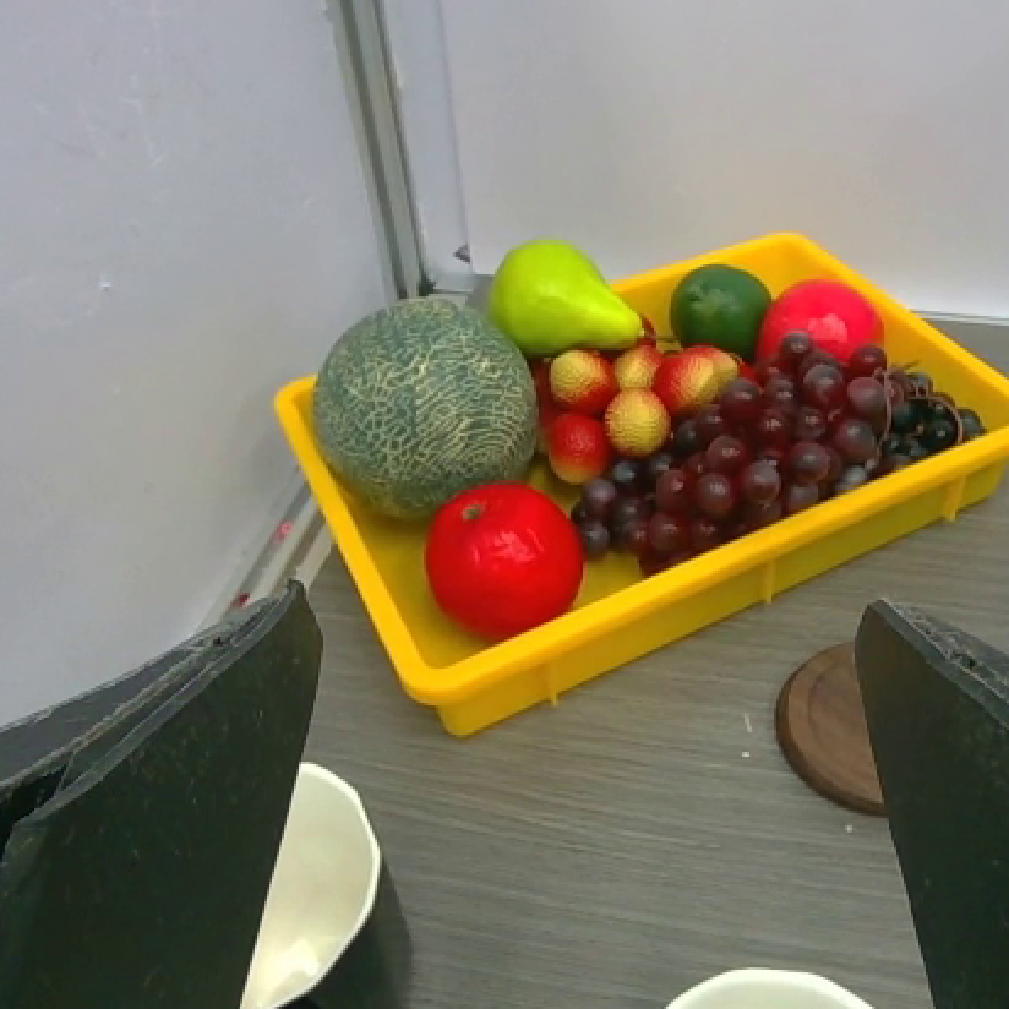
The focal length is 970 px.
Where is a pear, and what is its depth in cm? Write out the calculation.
Location: (554, 307)
Edges: (506, 255), (599, 348)
Size in the image = √((599 - 506)² + (348 - 255)²) = 132 px
Actual size ≈ 7.5 cm
Distance from the camera = focal length × actual size / size in the image = 970 × 7.5 / 132 = 55.1 cm
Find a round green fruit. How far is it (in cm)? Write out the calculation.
Location: (718, 302)
Edges: (672, 297), (762, 318)
Size in the image = √((762 - 672)² + (318 - 297)²) = 92 px
Actual size ≈ 5.8 cm
Distance from the camera = focal length × actual size / size in the image = 970 × 5.8 / 92 = 61.2 cm
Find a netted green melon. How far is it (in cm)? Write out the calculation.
Location: (424, 395)
Edges: (319, 446), (526, 363)
Size in the image = √((526 - 319)² + (446 - 363)²) = 223 px
Actual size ≈ 11.4 cm
Distance from the camera = focal length × actual size / size in the image = 970 × 11.4 / 223 = 49.6 cm
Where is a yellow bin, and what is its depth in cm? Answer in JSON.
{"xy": [625, 615], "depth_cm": 43.3}
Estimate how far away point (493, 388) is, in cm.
48.3
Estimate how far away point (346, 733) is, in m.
0.454
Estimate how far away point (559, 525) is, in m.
0.464
